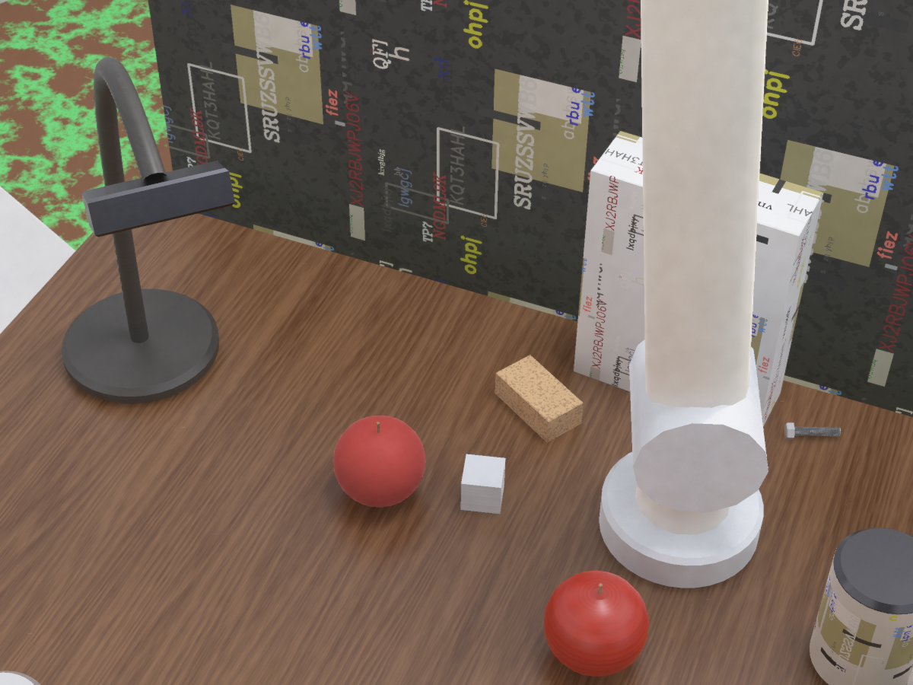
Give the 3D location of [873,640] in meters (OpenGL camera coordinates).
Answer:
(0.284, -0.203, -1.080)

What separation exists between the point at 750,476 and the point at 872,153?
1.085ft

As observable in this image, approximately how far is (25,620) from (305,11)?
1.952 feet

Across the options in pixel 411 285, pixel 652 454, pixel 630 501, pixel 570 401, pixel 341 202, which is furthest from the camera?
pixel 341 202

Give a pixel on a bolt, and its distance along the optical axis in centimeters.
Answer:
[809, 431], 130.9 centimeters

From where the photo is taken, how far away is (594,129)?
139.0cm

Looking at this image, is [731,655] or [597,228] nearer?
[731,655]

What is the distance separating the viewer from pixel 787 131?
131.4 cm

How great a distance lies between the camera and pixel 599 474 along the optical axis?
4.212 feet

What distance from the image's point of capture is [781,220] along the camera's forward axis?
3.856 feet

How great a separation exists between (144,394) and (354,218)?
34.3cm

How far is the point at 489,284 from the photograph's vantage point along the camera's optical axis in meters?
1.56

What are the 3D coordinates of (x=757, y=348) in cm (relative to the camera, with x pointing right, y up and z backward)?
(23.7, -0.4, -125.2)

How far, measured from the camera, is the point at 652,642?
1166 millimetres

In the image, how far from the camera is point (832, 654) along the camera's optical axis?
1.11 meters

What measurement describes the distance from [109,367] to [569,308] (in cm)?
45.4

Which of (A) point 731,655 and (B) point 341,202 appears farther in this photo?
(B) point 341,202

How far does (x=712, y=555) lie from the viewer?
1.18m
